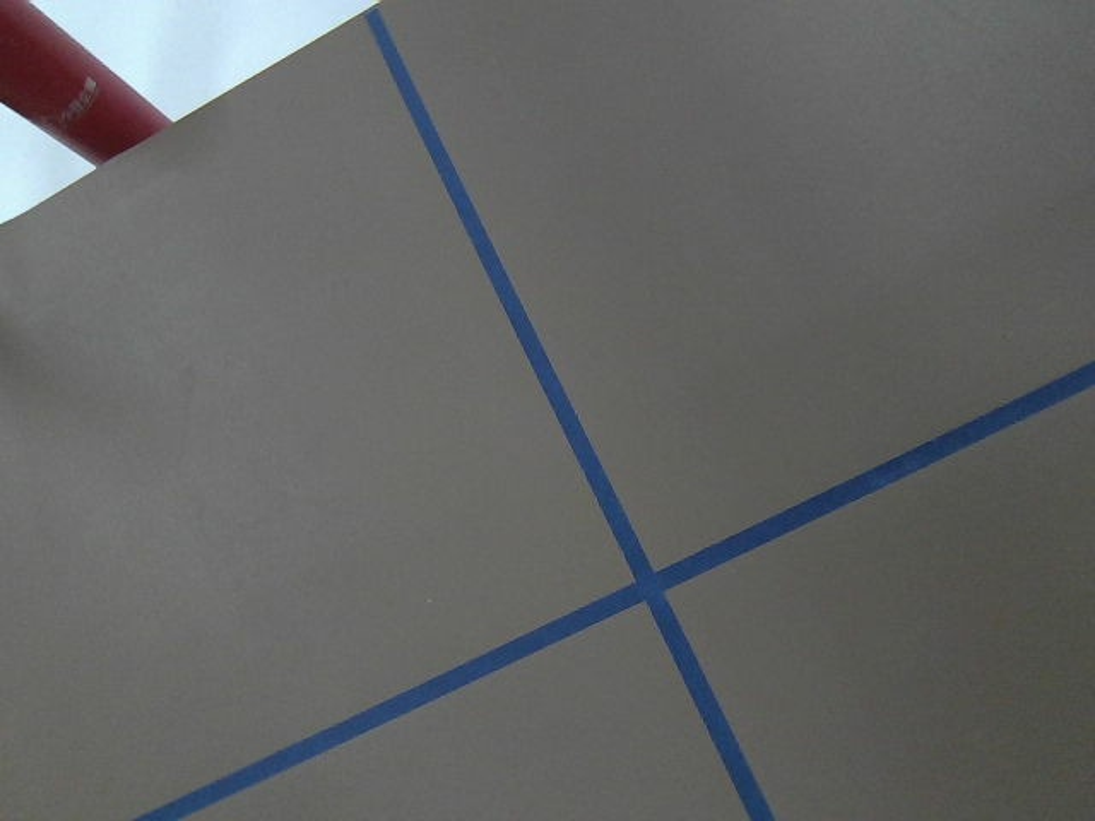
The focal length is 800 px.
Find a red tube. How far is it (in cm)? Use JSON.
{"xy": [69, 103], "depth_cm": 52.9}
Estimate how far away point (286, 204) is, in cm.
48.7
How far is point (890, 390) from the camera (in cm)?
38.4
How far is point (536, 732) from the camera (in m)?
0.39
